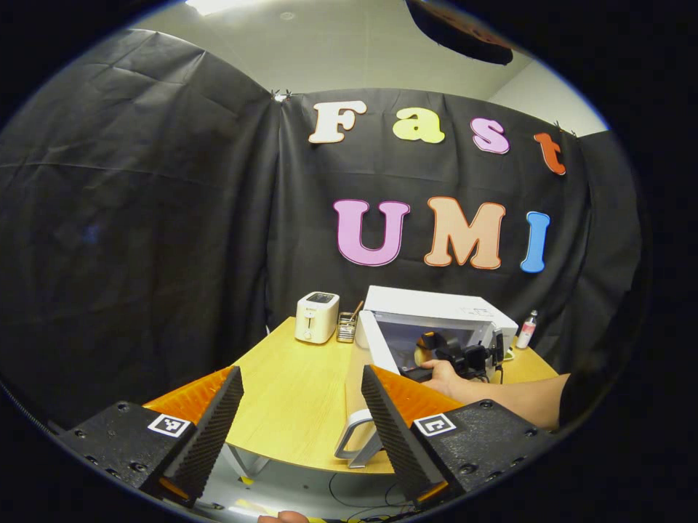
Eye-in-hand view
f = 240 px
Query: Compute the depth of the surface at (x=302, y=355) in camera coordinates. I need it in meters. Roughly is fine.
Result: about 0.65 m
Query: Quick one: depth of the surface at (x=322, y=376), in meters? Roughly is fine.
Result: about 0.56 m
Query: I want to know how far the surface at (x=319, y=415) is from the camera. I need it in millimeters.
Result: about 401 mm
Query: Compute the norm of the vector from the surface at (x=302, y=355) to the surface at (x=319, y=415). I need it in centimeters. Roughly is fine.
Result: about 27 cm
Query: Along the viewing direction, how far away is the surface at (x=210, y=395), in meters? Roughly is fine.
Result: about 0.09 m
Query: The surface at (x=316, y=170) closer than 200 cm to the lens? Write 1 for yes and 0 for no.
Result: 1
